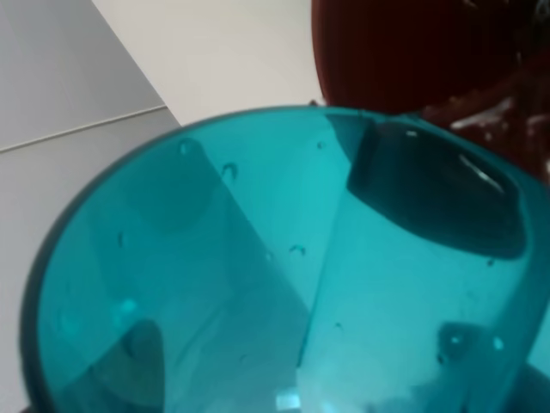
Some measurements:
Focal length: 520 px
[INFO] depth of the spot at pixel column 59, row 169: 0.512 metres.
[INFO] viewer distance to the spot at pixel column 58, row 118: 0.537 metres.
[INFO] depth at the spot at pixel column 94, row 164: 0.522 metres.
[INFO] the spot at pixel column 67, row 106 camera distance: 0.545 metres.
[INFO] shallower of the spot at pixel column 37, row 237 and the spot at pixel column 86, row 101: The spot at pixel column 37, row 237.
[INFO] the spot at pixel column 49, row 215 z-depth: 0.484 metres.
